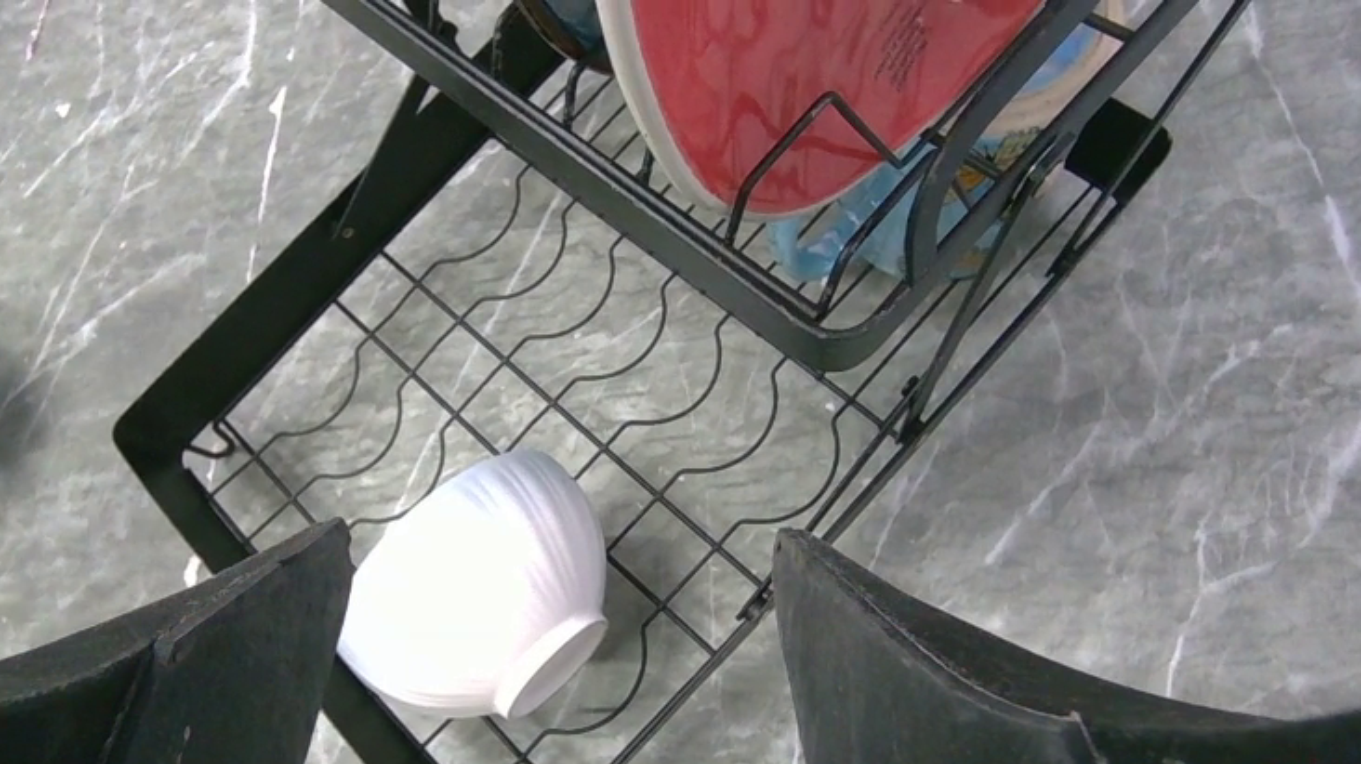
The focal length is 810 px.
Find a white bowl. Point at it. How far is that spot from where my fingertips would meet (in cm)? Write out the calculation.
Where the fingertips would meet: pixel (556, 544), depth ~ 14.9 cm
White bowl: pixel (476, 623), depth ~ 28.8 cm
Forward = object depth - fingertip depth = 28.8 - 14.9 = 13.9 cm
Right of the fingertips ~ -3.4 cm
Down from the fingertips ~ 4.6 cm
Total distance = sqrt(forward**2 + right**2 + down**2) = sqrt(13.9**2 + (-3.4)**2 + 4.6**2) = 15.0 cm
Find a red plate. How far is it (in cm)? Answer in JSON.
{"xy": [727, 64], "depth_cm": 11.9}
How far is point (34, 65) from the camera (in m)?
0.586
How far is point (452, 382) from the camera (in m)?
0.417
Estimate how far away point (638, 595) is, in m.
0.385
